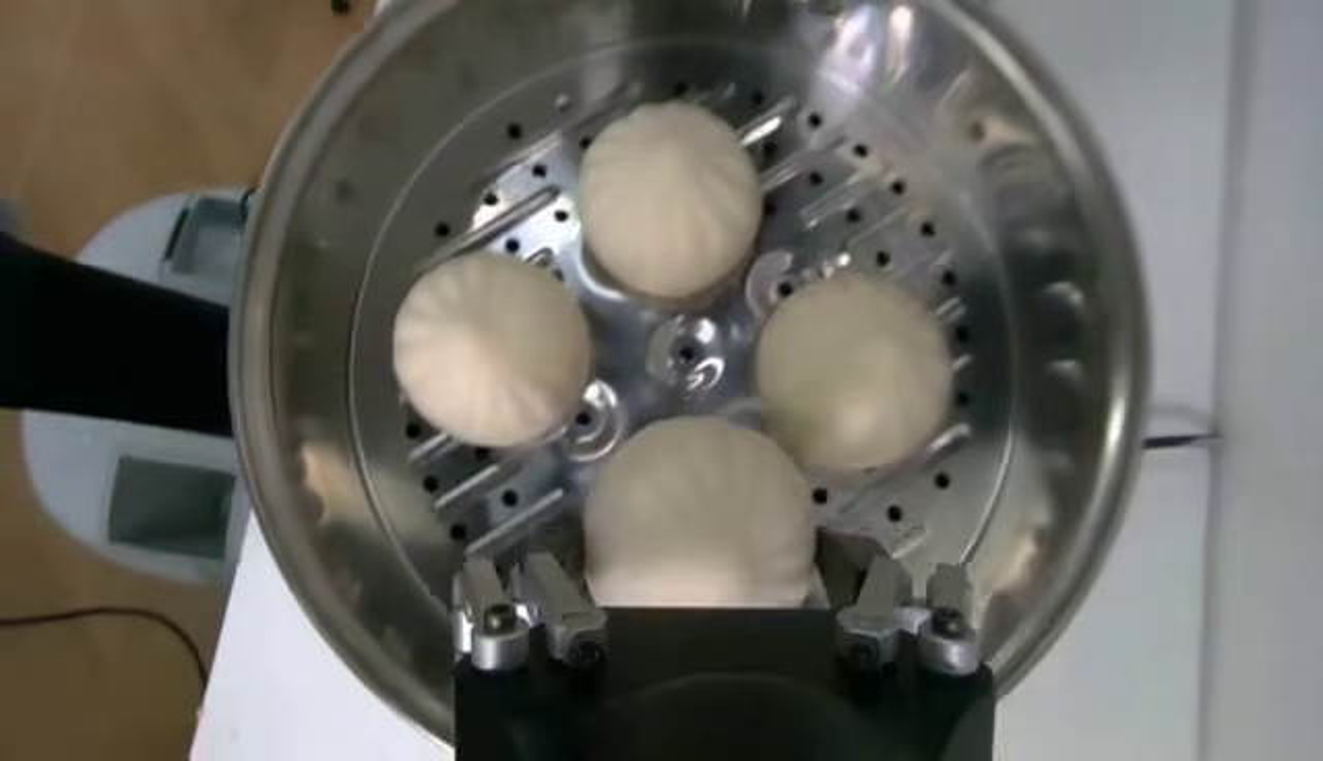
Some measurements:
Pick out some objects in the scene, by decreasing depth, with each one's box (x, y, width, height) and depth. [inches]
- white plastic stool: [21, 188, 227, 395]; 36.5 in
- metal steamer pot: [229, 0, 920, 740]; 11.5 in
- white steamed bun: [581, 101, 180, 199]; 10.0 in
- white steamed bun: [757, 273, 196, 196]; 9.6 in
- white steamed bun: [393, 252, 198, 195]; 9.5 in
- white steamed bun: [585, 418, 229, 190]; 7.4 in

